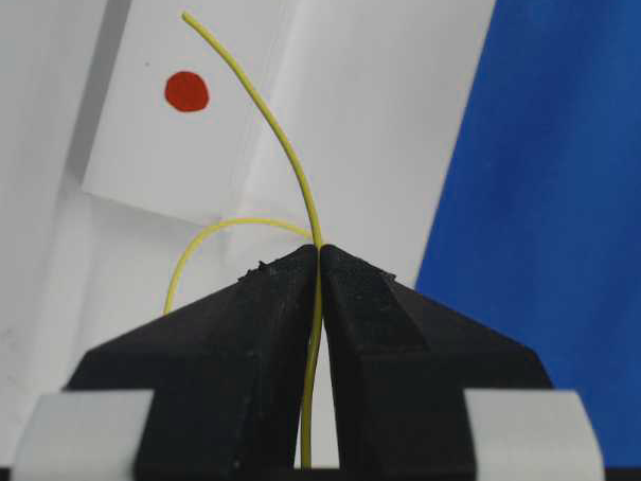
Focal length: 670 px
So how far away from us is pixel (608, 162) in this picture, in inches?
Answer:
12.0 inches or so.
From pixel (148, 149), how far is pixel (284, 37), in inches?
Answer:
2.8 inches or so.
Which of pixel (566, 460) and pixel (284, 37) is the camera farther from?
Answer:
Pixel (284, 37) sits farther back.
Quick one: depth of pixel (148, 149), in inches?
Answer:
It's about 10.1 inches away.
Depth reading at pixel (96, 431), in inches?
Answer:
2.6 inches.
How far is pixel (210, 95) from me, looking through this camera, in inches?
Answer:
It's 10.2 inches away.
